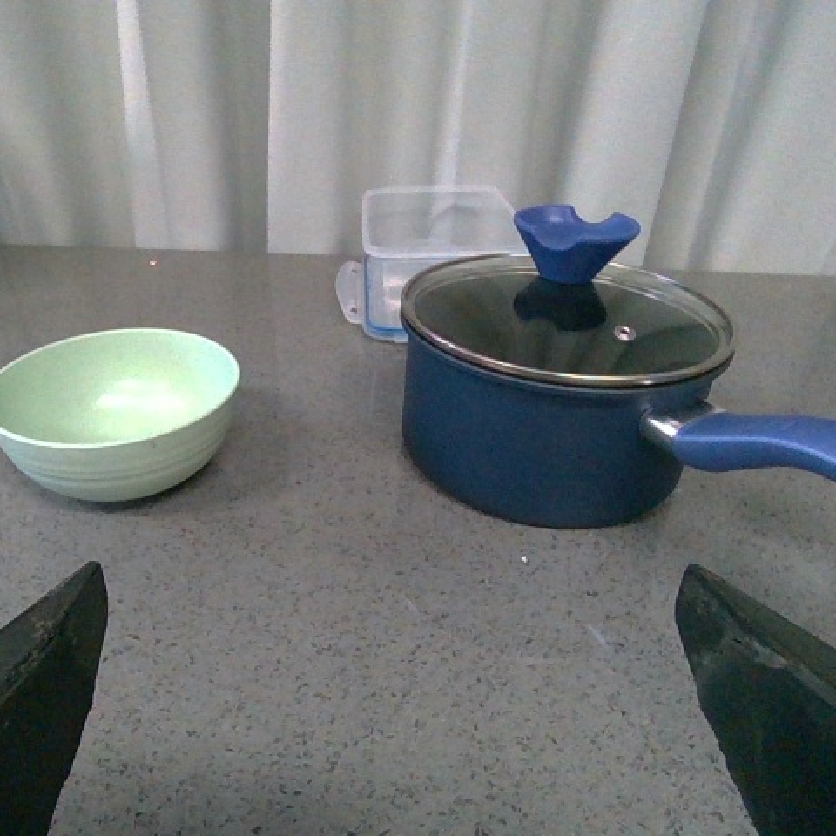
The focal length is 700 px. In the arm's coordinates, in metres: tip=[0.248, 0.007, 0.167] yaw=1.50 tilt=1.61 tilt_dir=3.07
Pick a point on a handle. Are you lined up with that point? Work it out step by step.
Handle: at (709, 439)
Going straight down, the gripper lands: below the image
Gap right in the image ~ 0.148 m
Gap up in the image ~ 0.167 m
Image right, in the arm's axes = (cos(yaw), sin(yaw)) = (cos(1.50), sin(1.50)) = (0.071, 0.997)
Image up, in the arm's axes = (-sin(yaw), cos(yaw)) = (-0.997, 0.071)
Move = gap right * image right + gap up * image up = 0.148 * (0.071, 0.997) + 0.167 * (-0.997, 0.071) = (-0.156, 0.159) m
New position = tip + move = (0.248, 0.007) + (-0.156, 0.159) = (0.092, 0.166) m
Length of the move = sqrt((-0.156)**2 + 0.159**2) = 0.223 m
Lined up (within 0.02 m)? 0.223 >= 0.02, so no
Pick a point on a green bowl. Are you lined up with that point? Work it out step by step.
Green bowl: at (108, 417)
Going straight down, the gripper lands: below the image
Gap right in the image ~ -0.140 m
Gap up in the image ~ 0.294 m
Image right, in the arm's axes = (cos(yaw), sin(yaw)) = (cos(1.50), sin(1.50)) = (0.071, 0.997)
Image up, in the arm's axes = (-sin(yaw), cos(yaw)) = (-0.997, 0.071)
Move = gap right * image right + gap up * image up = -0.140 * (0.071, 0.997) + 0.294 * (-0.997, 0.071) = (-0.303, -0.119) m
New position = tip + move = (0.248, 0.007) + (-0.303, -0.119) = (-0.055, -0.112) m
Length of the move = sqrt((-0.303)**2 + (-0.119)**2) = 0.326 m
Lined up (within 0.02 m)? 0.326 >= 0.02, so no
